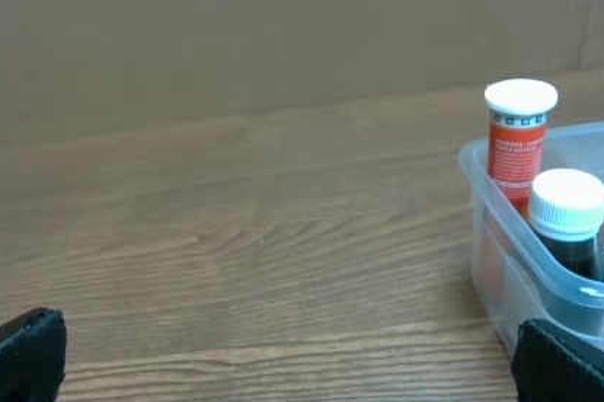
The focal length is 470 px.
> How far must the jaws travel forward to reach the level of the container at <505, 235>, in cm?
12.2 centimetres.
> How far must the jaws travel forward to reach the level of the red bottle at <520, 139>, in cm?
15.2 centimetres.
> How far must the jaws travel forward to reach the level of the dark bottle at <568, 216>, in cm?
10.2 centimetres.
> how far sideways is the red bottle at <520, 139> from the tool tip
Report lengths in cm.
11.9 centimetres to the right.
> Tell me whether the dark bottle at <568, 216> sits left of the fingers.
No.
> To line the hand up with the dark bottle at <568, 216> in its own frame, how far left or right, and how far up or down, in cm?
12.1 centimetres to the right; 3.4 centimetres down.
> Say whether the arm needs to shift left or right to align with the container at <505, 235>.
Right.
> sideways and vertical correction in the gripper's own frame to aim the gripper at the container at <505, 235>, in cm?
10.6 centimetres to the right; 5.7 centimetres down.
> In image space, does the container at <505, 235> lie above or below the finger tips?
Above.
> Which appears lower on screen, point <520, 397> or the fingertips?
Point <520, 397>.
